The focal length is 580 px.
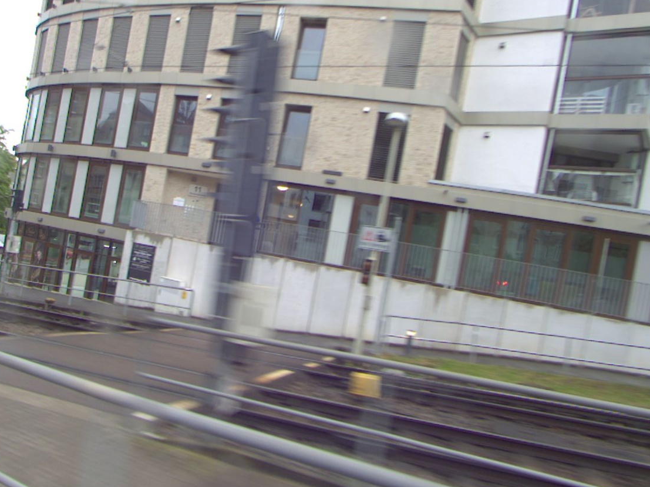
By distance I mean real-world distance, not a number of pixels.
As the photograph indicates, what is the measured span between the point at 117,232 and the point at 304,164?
746 centimetres

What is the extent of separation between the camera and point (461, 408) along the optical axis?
9.33m

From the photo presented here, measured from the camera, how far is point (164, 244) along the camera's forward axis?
18.2m

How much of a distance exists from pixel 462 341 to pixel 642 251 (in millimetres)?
6111

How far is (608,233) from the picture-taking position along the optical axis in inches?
714

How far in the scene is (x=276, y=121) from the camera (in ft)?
16.8

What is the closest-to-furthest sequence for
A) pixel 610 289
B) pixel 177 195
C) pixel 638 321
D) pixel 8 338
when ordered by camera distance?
pixel 8 338, pixel 610 289, pixel 638 321, pixel 177 195

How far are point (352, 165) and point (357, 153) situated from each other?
418 mm

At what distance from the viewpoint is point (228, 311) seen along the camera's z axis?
494cm

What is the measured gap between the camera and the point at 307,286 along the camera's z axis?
16.7 metres

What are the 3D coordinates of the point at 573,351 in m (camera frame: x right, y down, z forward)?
(6.23, 2.68, 15.77)

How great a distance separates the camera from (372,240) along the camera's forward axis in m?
13.1

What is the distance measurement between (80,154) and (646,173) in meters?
19.6

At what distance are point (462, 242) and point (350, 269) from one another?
3.47 meters

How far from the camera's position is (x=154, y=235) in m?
20.4

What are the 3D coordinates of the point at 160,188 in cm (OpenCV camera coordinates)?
(-601, -193, 2053)

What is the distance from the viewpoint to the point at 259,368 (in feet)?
30.8

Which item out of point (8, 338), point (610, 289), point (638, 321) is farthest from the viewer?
point (638, 321)

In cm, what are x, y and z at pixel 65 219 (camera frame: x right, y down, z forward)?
(-1040, -94, 2209)

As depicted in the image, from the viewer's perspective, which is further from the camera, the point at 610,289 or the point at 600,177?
the point at 600,177

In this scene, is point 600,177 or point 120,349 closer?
point 120,349

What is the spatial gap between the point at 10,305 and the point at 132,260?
4.52 meters

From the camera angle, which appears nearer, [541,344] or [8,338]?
[8,338]
